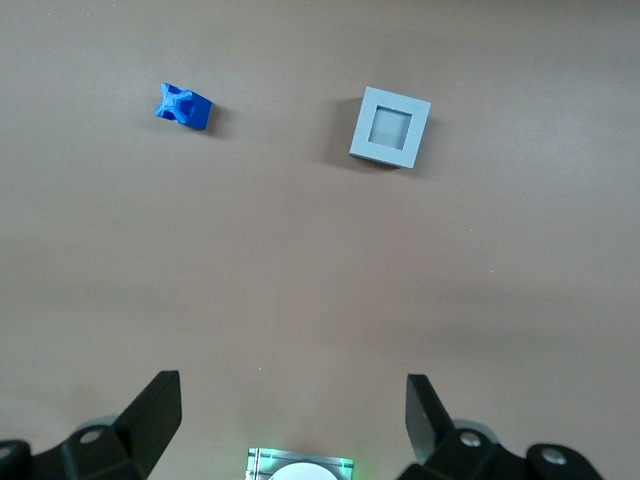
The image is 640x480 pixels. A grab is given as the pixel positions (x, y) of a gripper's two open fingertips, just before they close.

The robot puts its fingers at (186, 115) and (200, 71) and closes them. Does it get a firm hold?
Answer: No

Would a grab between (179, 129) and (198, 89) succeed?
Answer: Yes

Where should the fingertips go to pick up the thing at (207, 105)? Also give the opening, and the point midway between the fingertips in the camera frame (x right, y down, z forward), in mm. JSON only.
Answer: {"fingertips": [[183, 135], [192, 81]], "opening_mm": 73, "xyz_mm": [-191, -185, 536]}

